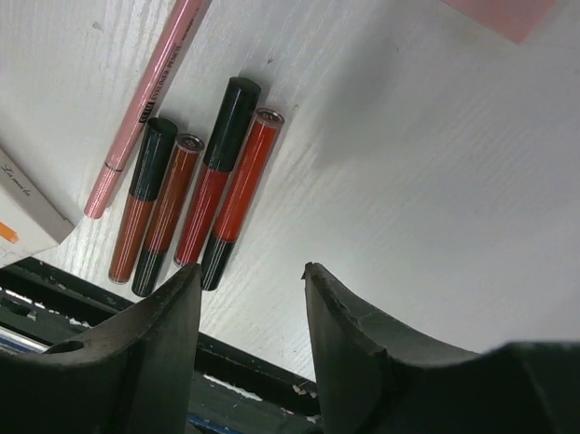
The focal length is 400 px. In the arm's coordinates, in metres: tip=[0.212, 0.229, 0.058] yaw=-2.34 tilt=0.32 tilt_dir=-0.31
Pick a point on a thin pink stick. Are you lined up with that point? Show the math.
Thin pink stick: pixel (119, 155)
Spot straight below the gripper: (269, 197)
Gap right in the image ≈ -0.068 m
Gap up in the image ≈ 0.021 m
Image right, in the arm's axes = (cos(yaw), sin(yaw)) = (cos(-2.34), sin(-2.34)) = (-0.696, -0.718)
Image up, in the arm's axes = (-sin(yaw), cos(yaw)) = (0.718, -0.696)
Move = gap right × image right + gap up × image up = -0.068 × (-0.696, -0.718) + 0.021 × (0.718, -0.696) = (0.062, 0.034) m
New position = tip + move = (0.212, 0.229) + (0.062, 0.034) = (0.274, 0.263) m
Distance to move = √(0.062² + 0.034²) = 0.071 m
Lined up (within 0.02 m)? 0.071 ≥ 0.02, so no
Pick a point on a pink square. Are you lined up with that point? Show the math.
Pink square: pixel (512, 18)
Spot straight below the gripper: (269, 197)
Gap right in the image ≈ 0.077 m
Gap up in the image ≈ 0.081 m
Image right, in the arm's axes = (cos(yaw), sin(yaw)) = (cos(-2.34), sin(-2.34)) = (-0.696, -0.718)
Image up, in the arm's axes = (-sin(yaw), cos(yaw)) = (0.718, -0.696)
Move = gap right × image right + gap up × image up = 0.077 × (-0.696, -0.718) + 0.081 × (0.718, -0.696) = (0.005, -0.112) m
New position = tip + move = (0.212, 0.229) + (0.005, -0.112) = (0.217, 0.117) m
Distance to move = √(0.005² + (-0.112)²) = 0.112 m
Lined up (within 0.02 m)? 0.112 ≥ 0.02, so no
